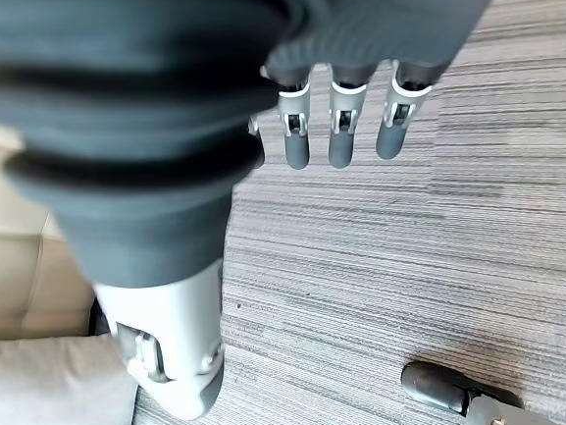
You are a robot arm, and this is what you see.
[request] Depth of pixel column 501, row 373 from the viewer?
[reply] 51.2cm.
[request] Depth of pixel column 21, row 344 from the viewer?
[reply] 63.9cm.
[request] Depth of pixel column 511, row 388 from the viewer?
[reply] 50.2cm.
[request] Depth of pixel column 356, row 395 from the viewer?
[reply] 59.6cm.
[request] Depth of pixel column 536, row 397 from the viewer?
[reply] 48.6cm.
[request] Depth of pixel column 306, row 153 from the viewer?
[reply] 19.9cm.
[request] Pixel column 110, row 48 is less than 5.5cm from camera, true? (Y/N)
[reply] Y.
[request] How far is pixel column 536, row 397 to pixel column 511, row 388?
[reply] 3.4cm.
